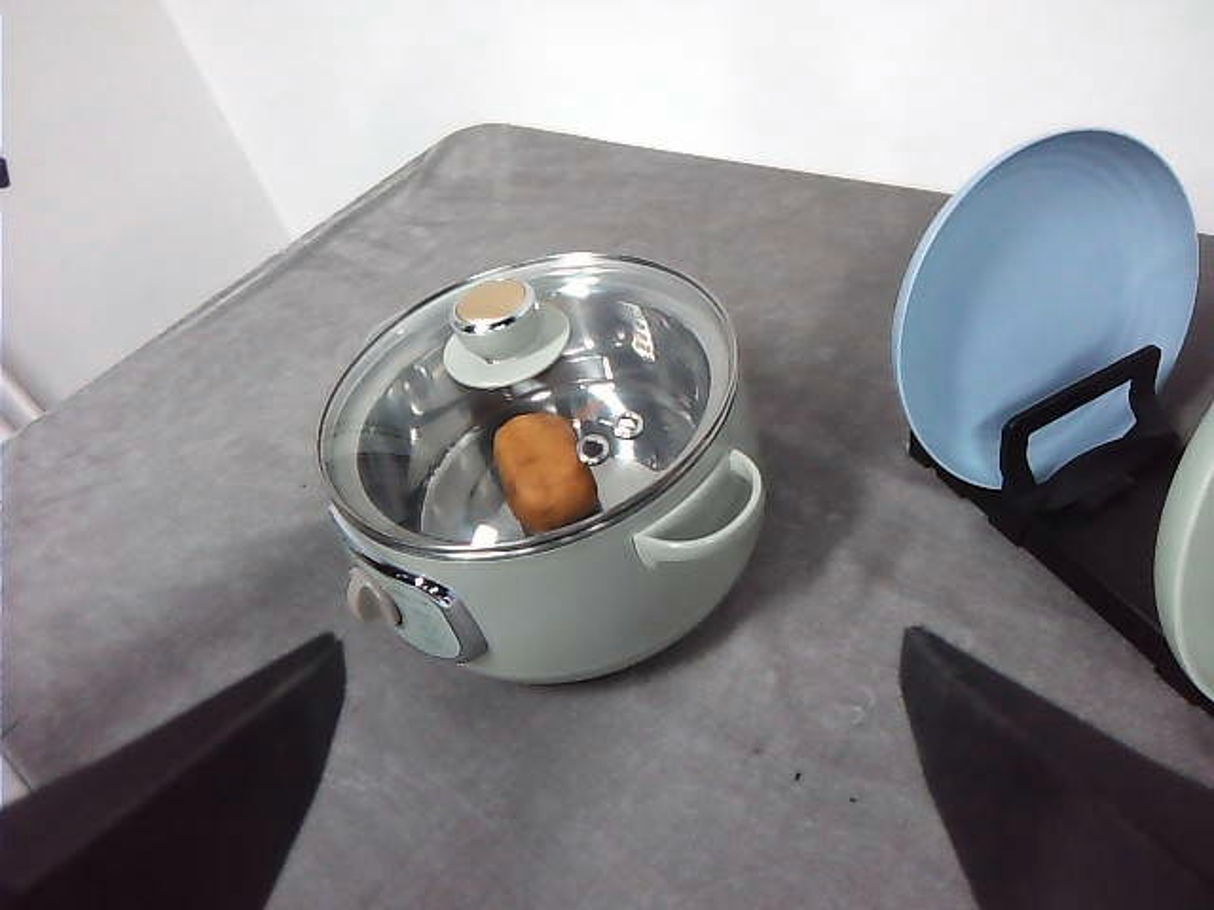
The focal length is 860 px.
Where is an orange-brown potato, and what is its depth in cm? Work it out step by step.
Location: (545, 473)
Edges: (502, 487), (578, 456)
Size in the image = √((578 − 502)² + (487 − 456)²) = 82 px
Physical size ≈ 4.8 cm
Distance from the camera = focal length × physical size ÷ size in the image = 860 × 4.8 ÷ 82 = 50.3 cm
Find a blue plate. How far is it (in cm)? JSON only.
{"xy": [1053, 292], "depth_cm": 49.5}
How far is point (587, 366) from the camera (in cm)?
56.8
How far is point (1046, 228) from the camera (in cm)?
47.7
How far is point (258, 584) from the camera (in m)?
0.60
